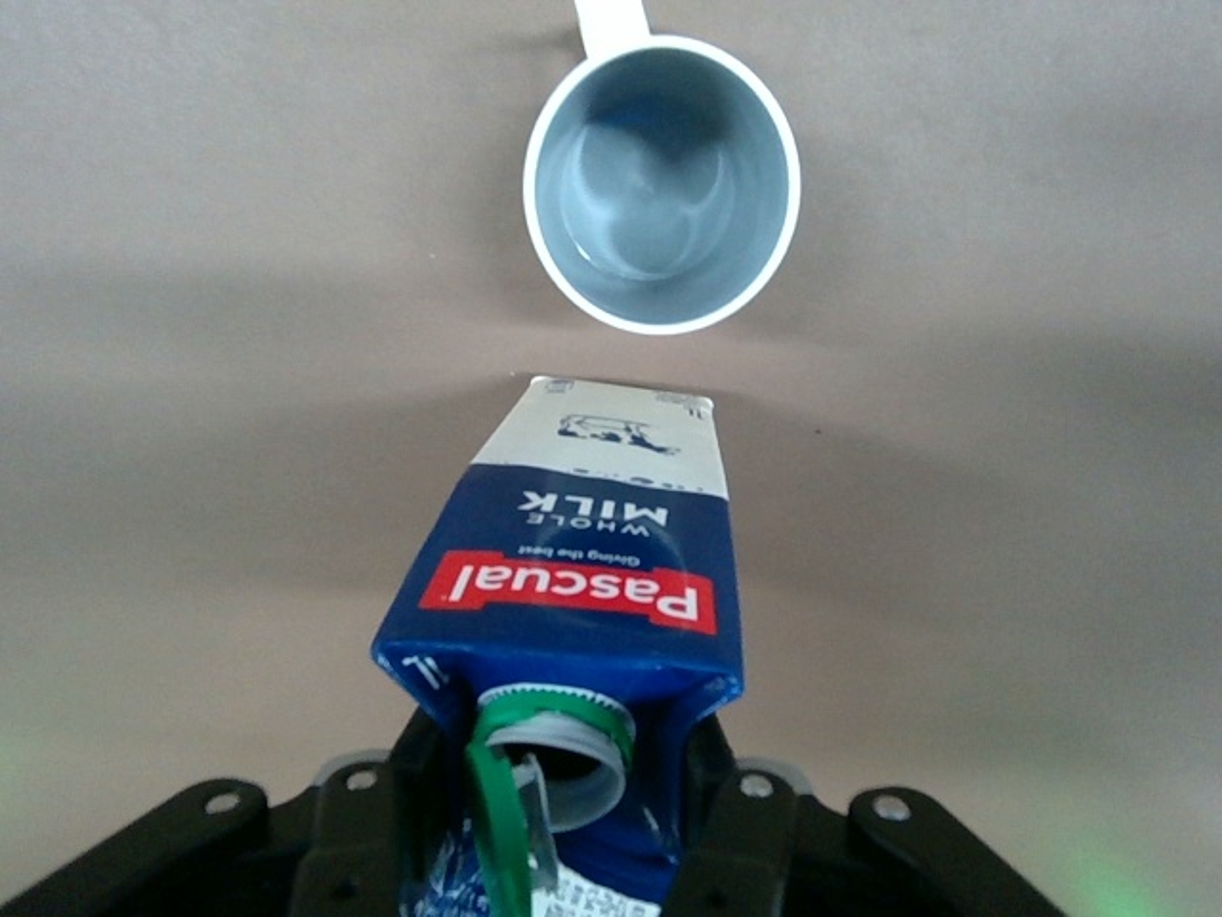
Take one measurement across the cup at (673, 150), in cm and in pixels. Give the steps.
Physical size ≈ 8.1 cm
Edge pixels: (613, 326), (710, 44)
Size in pixels = sqrt((710 - 613)^2 + (326 - 44)^2) = 298 px
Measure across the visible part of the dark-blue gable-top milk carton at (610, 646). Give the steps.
Physical size ≈ 6.4 cm
Edge pixels: (373, 646), (739, 646)
Size in pixels = 739 - 373 = 366 px
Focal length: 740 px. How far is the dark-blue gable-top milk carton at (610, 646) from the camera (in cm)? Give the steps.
Distance from the camera = focal length * physical size / size in pixels = 740 * 6.4 / 366 = 12.9 cm
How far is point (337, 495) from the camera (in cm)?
35.1
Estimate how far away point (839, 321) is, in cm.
32.1
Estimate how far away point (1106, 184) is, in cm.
30.1
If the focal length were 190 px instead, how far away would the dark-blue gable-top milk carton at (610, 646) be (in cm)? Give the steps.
Distance from the camera = focal length * physical size / size in pixels = 190 * 6.4 / 366 = 3.3 cm
